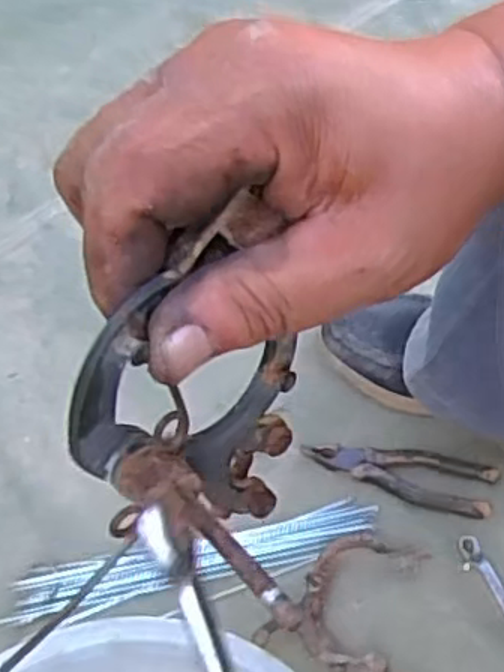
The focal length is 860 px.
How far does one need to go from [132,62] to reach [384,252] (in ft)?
2.70

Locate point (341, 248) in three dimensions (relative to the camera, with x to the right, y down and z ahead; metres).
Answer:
(0.022, -0.021, 0.204)

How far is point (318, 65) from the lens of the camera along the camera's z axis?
0.642 ft

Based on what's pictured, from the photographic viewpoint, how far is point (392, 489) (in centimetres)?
71.3

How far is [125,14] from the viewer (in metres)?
1.00

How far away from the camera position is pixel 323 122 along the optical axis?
19.4 centimetres

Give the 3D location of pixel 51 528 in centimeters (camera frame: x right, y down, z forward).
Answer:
(-16.0, 15.8, 75.6)

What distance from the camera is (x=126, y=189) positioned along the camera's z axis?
7.56 inches

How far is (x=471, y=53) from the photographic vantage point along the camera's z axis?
22.3 cm

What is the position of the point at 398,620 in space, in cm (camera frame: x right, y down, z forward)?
(11.7, 22.1, 67.1)

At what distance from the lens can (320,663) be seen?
25.69 inches

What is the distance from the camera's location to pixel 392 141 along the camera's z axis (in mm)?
198

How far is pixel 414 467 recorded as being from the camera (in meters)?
0.72
